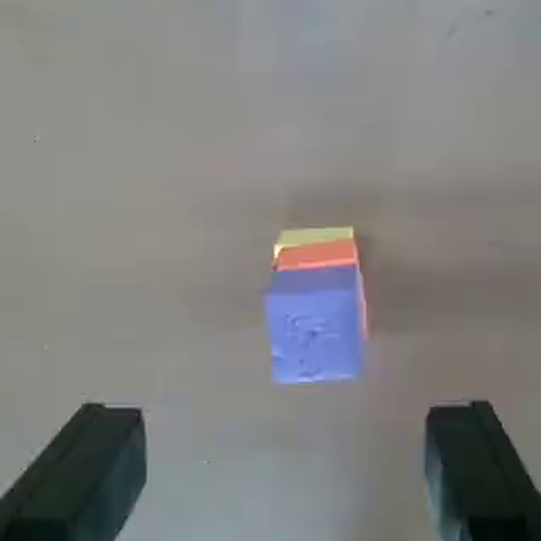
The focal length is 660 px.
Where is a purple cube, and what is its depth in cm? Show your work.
Pixel: (312, 304)
Edges: (268, 329), (361, 321)
Span in pixels = sqrt((361 - 268)^2 + (329 - 321)^2) = 93 px
Physical span: about 5.7 cm
Depth = focal length * physical span / span in pixels = 660 * 5.7 / 93 = 40.5 cm
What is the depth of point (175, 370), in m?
0.614
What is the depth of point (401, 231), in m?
0.576
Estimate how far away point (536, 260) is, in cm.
57.5
